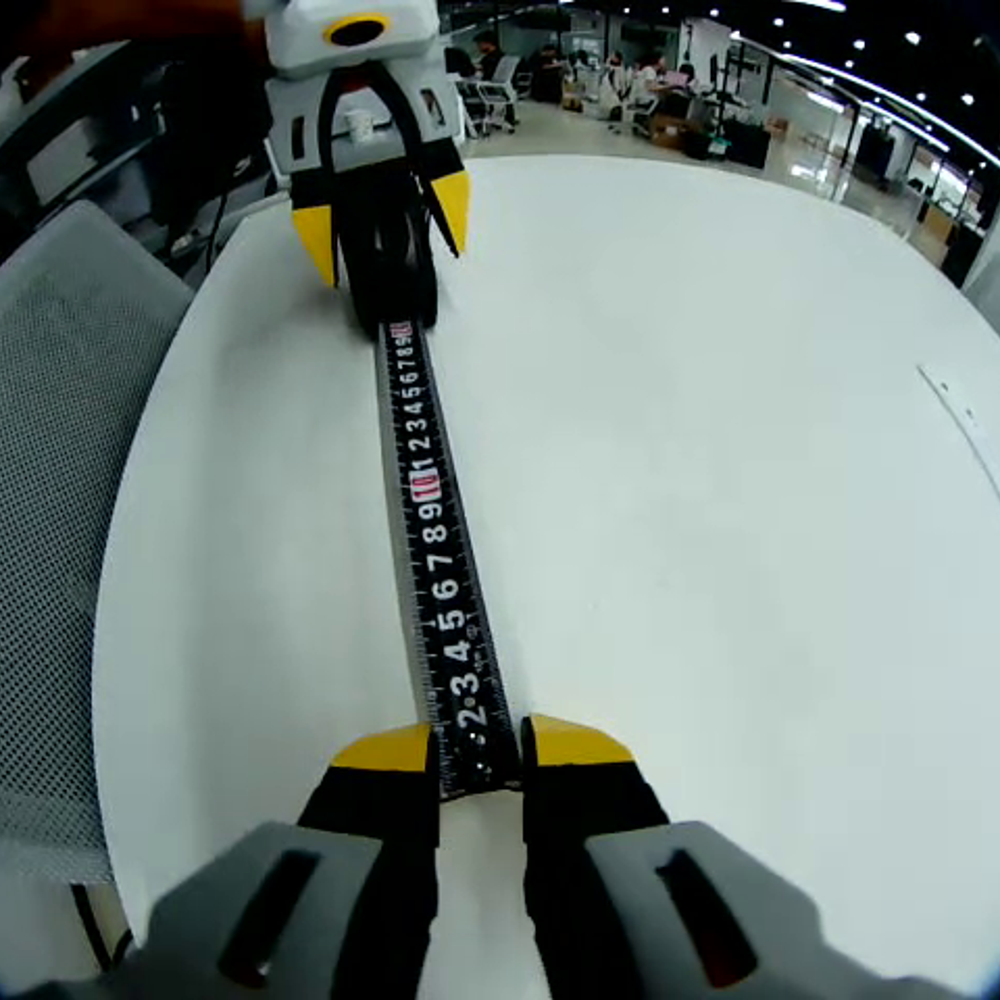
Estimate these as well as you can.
Let's figure out how wide the tape measure near (451, 644) is. Answer: Around 23mm.
